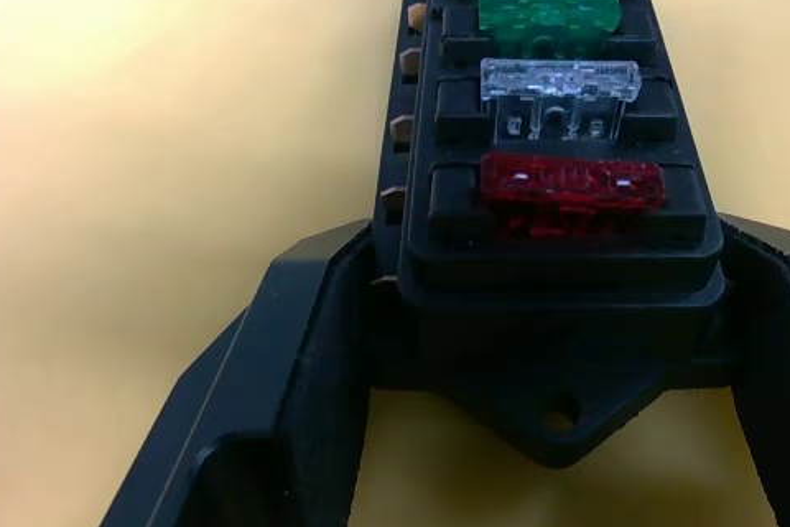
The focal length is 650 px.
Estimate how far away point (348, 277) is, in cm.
7.6
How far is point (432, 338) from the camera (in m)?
0.078
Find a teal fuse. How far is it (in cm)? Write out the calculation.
Position in the image: (530, 23)
Edge pixels: (479, 23), (615, 27)
Span in the image = sqrt((615 - 479)^2 + (27 - 23)^2) = 136 px
Physical span: about 2.1 cm
Distance from the camera = focal length * physical span / span in the image = 650 * 2.1 / 136 = 10.0 cm
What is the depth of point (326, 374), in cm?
6.6
